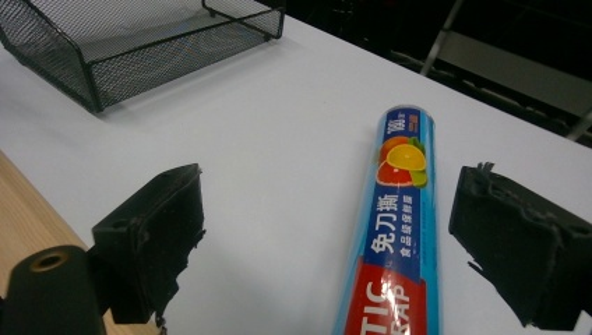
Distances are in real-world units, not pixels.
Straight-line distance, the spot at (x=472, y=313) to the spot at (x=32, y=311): 25.9 cm.
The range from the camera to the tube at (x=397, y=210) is 20.4 cm.
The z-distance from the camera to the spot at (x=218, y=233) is 23.3 cm.
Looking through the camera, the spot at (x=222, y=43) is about 39.9 cm away.
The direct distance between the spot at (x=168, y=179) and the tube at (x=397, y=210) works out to 16.3 cm.
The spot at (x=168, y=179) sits 7.9 cm from the camera.
